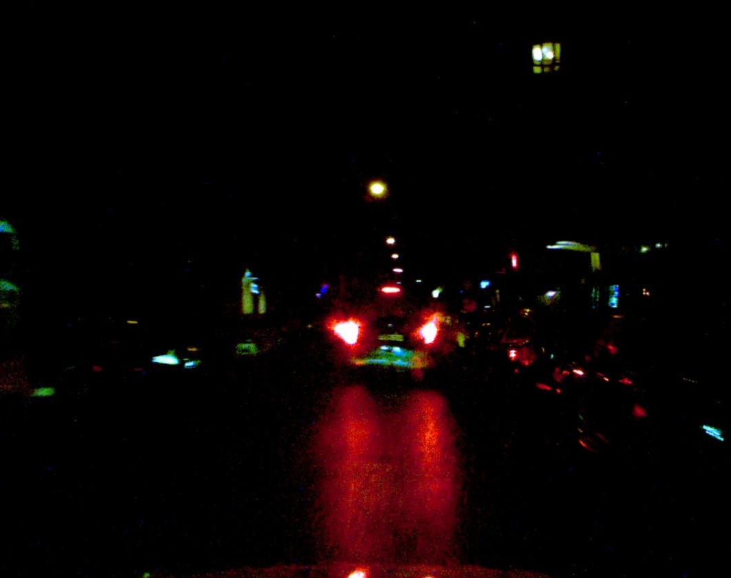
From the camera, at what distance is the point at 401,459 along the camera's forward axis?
6.68 m

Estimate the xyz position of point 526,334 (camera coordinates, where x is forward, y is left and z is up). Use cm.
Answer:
(906, -215, -63)

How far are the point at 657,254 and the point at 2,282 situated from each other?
17480 millimetres

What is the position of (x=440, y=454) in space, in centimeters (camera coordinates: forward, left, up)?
(693, -77, -172)

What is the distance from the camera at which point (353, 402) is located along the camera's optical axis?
10.3m

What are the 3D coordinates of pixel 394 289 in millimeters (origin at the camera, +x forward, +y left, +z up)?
(13655, -568, -31)

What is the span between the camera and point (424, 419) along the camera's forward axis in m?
8.81

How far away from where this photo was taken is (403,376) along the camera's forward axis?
13.5 m

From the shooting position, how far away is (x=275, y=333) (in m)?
23.7

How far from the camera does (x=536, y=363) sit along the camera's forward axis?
29.6ft

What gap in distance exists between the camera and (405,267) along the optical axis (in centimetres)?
1338

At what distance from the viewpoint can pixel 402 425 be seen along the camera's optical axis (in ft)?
27.7

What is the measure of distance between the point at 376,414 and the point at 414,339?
448 centimetres

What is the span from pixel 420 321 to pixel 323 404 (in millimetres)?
3939

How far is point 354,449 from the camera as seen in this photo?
277 inches

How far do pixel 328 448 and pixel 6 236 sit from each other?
1066cm
